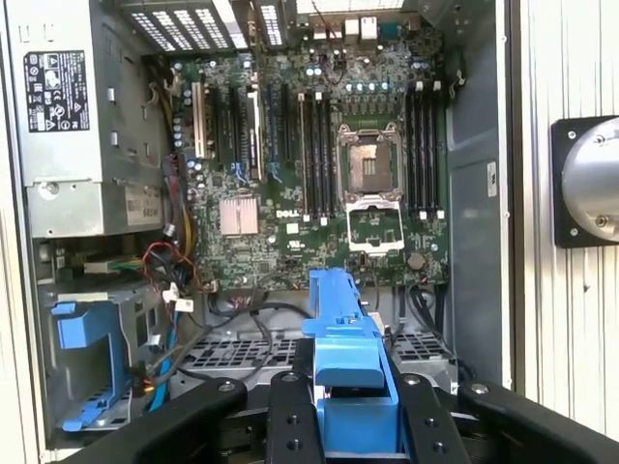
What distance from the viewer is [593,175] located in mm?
430

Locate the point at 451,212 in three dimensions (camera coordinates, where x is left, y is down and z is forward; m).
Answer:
(-0.166, -0.026, 0.449)

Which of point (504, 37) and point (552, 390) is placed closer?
point (504, 37)

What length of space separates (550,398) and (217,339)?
439 mm

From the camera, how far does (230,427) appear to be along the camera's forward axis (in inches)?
3.70

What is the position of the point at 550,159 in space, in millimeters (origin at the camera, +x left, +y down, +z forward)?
(-301, -94, 472)

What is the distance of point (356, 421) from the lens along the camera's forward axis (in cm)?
9.4

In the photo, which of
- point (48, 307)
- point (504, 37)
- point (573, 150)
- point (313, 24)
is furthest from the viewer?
point (573, 150)

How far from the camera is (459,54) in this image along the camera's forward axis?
396 millimetres

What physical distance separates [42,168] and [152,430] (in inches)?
12.20

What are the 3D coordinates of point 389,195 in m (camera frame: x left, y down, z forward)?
(-0.092, -0.046, 0.450)

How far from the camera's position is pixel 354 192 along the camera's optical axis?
451 millimetres

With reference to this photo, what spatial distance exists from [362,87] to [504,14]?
0.173 meters

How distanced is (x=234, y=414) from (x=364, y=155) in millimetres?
387

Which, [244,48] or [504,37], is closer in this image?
[504,37]

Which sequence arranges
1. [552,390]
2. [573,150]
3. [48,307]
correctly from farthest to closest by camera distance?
[552,390] > [573,150] > [48,307]

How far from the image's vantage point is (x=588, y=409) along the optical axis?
49.0cm

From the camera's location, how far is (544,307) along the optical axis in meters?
0.485

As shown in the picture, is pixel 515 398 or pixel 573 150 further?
pixel 573 150

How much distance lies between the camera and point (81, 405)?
366 mm

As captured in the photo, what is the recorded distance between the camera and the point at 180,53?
44.2 centimetres

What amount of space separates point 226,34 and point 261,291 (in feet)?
0.962

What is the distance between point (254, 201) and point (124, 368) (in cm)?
22.3
